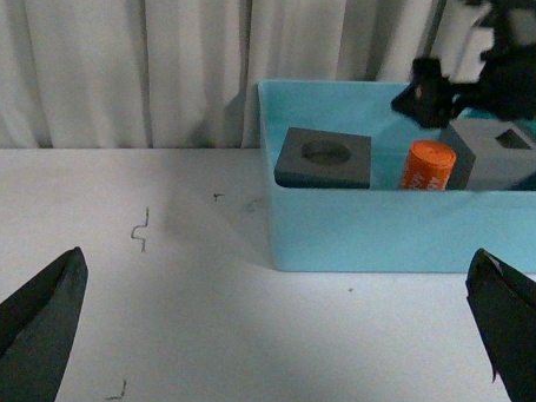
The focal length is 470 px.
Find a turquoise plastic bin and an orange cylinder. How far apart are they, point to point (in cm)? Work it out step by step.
Turquoise plastic bin: at (383, 228), depth: about 41.6 cm
Orange cylinder: at (430, 159), depth: about 44.2 cm
Offset in the image plane: about 8.1 cm
Depth offset = 44.2 - 41.6 = 2.6 cm
Total distance = sqrt(offset in the image plane^2 + depth offset^2) = sqrt(8.1^2 + 2.6^2) = 8.5 cm
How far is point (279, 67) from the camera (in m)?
0.57
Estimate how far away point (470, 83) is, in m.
0.40
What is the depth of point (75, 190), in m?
0.56
